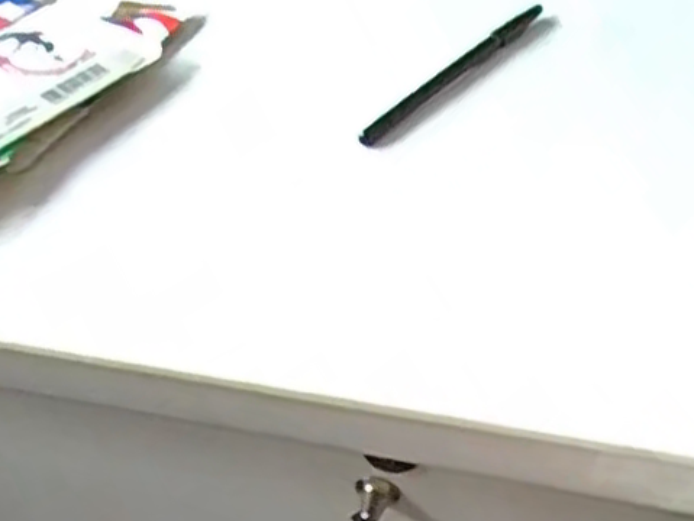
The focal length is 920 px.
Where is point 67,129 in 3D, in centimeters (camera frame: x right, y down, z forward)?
(-12.9, -6.1, 42.8)

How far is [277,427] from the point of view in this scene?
323 mm

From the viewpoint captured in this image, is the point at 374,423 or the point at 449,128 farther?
the point at 449,128

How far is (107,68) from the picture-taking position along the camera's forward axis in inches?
17.72

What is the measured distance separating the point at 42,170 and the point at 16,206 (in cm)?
2.5

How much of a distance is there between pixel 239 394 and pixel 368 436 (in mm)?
46

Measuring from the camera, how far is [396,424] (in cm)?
30.6

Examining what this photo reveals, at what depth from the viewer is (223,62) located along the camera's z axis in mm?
523

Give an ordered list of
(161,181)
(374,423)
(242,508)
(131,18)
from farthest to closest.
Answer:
(131,18)
(161,181)
(242,508)
(374,423)

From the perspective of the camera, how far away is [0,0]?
48.2 centimetres

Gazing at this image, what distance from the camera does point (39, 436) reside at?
1.270 feet

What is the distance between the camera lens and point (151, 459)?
0.382 metres

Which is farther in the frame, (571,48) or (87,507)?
(571,48)

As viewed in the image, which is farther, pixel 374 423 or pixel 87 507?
pixel 87 507

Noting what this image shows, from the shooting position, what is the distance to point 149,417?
13.45 inches

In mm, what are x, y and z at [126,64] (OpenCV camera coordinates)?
(-109, -97, 459)

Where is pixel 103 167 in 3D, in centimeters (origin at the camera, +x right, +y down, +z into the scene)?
(-11.1, -4.3, 42.3)

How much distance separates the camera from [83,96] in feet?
1.428

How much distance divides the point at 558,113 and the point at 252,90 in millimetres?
185

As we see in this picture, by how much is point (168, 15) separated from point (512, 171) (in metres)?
0.226

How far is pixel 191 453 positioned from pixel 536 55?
26.3 cm

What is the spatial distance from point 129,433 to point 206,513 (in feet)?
0.240

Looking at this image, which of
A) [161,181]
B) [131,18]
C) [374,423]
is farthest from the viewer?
[131,18]
